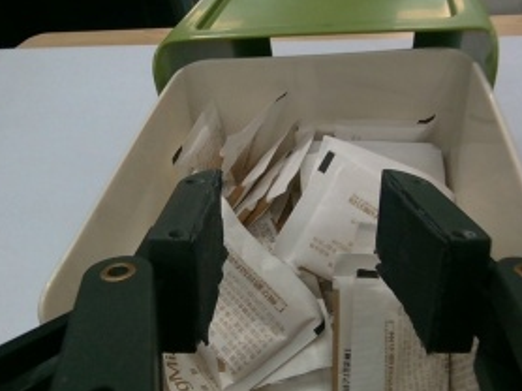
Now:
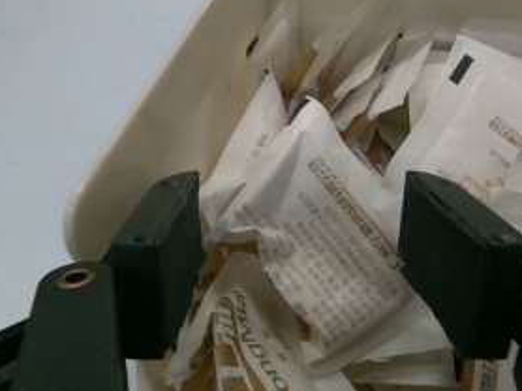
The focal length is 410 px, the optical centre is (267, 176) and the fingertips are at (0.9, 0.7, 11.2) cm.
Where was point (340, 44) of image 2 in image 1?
[244, 146]
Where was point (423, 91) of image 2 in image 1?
[306, 176]
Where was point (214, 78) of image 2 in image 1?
[153, 177]
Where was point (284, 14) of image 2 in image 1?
[205, 122]
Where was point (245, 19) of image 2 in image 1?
[174, 131]
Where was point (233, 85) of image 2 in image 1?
[166, 183]
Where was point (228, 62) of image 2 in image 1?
[162, 165]
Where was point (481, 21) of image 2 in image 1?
[346, 121]
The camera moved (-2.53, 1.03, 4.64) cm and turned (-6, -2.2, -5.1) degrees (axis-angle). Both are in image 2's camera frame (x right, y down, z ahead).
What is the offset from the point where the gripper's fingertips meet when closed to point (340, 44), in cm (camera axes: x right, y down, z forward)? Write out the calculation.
Match in image 1: (244, 146)
Lens distortion: small
Without the rotation = (244, 146) rotated by (6, 2.2, 5.1) degrees = (264, 101)
Disparity in x = 264 − 340 = -76 px
Pixels from centre = 264 − 267 = -3 px
Depth = (focal length × move right − pixels from centre × move ahead) ÷ disparity = (410 × (-2.53) − (-3) × 4.64) ÷ (-76) = (-1037.3 − (-13.92)) ÷ (-76) = -1023.38 ÷ (-76) = 13.5 cm
Right of the camera = (x − centre x) × depth ÷ focal length = (340 − 267) × 13.5 ÷ 410 = 2.4 cm
Down from the camera = (y − centre y) × depth ÷ focal length = (44 − 176) × 13.5 ÷ 410 = -4.3 cm
Offset = (right, down, depth) − fingertips = (2.4, -4.3, 13.5) − (0.9, 0.7, 11.2) = (1.5, -5.0, 2.3) cm
Between the fingers? no
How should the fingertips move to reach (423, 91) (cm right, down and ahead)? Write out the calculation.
Match in image 1: (306, 176)
Lens distortion: small
Without the rotation = (306, 176) rotated by (6, 2.2, 5.1) degrees = (324, 137)
Disparity in x = 324 − 423 = -99 px
Pixels from centre = 324 − 267 = 57 px
Depth = (focal length × move right − pixels from centre × move ahead) ÷ disparity = (410 × (-2.53) − 57 × 4.64) ÷ (-99) = (-1037.3 − 264.48) ÷ (-99) = -1301.78 ÷ (-99) = 13.1 cm
Right of the camera = (x − centre x) × depth ÷ focal length = (423 − 267) × 13.1 ÷ 410 = 5.0 cm
Down from the camera = (y − centre y) × depth ÷ focal length = (91 − 176) × 13.1 ÷ 410 = -2.7 cm
Offset = (right, down, depth) − fingertips = (5.0, -2.7, 13.1) − (0.9, 0.7, 11.2) = (4.1, -3.4, 1.9) cm
Between the fingers? no
